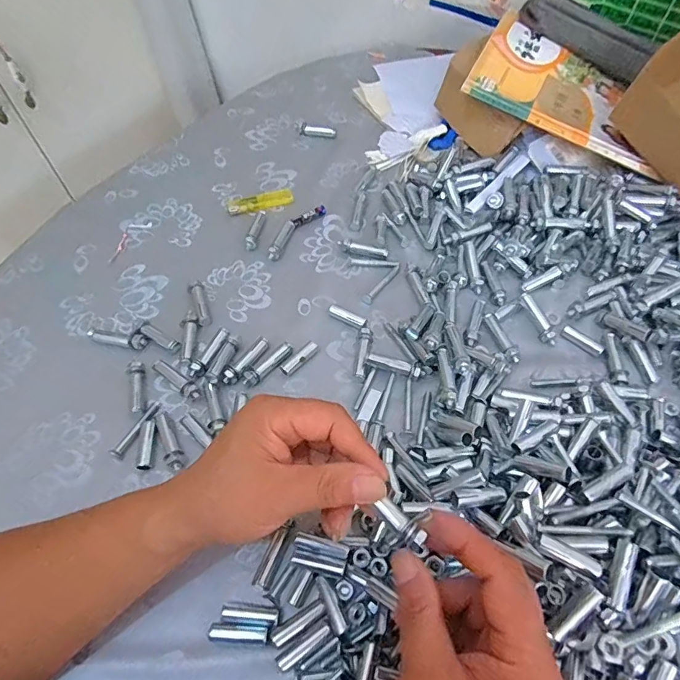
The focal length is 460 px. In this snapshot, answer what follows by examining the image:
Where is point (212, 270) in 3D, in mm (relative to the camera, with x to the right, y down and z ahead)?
(-134, -72, 490)

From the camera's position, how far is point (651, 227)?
1.600 feet

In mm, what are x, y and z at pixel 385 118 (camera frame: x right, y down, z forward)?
(61, -296, 624)

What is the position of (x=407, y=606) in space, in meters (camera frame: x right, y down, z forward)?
(0.034, 0.135, 0.231)

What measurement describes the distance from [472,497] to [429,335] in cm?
14.6

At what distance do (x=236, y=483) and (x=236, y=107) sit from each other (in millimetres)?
568

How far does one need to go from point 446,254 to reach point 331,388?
0.195 m

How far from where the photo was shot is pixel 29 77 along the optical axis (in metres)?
0.941

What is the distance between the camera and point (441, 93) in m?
0.596

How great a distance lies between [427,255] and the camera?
0.494 meters

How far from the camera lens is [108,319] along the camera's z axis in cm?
46.1

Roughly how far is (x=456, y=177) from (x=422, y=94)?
18.7cm

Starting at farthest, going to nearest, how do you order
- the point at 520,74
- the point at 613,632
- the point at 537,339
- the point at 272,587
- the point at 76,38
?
the point at 76,38
the point at 520,74
the point at 537,339
the point at 272,587
the point at 613,632

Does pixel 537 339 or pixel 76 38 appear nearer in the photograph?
pixel 537 339

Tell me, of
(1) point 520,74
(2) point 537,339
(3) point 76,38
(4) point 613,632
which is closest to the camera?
(4) point 613,632

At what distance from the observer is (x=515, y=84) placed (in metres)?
0.551

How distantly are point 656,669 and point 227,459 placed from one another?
26.7 cm

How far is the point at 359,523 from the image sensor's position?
1.134 ft

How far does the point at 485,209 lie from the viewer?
50.4 centimetres

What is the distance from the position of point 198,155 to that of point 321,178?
0.539ft

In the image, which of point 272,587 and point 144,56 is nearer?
point 272,587

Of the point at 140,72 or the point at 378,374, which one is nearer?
the point at 378,374

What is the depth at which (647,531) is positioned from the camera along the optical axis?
28.8 centimetres
